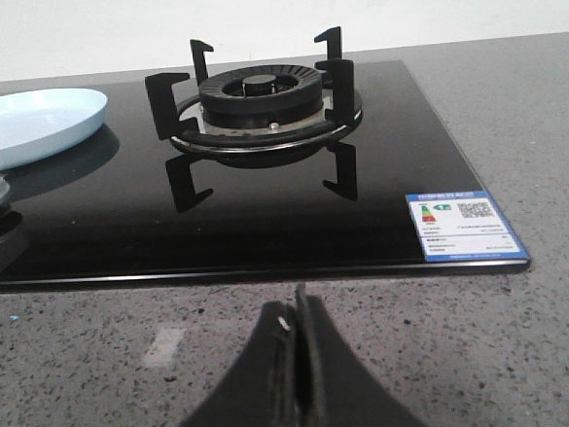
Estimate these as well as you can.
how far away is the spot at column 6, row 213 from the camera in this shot 12.2 inches
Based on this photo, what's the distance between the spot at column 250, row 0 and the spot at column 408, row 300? 22.0 inches
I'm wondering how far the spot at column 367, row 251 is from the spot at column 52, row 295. 6.3 inches
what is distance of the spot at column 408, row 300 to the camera 8.5 inches
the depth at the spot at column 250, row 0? 25.8 inches
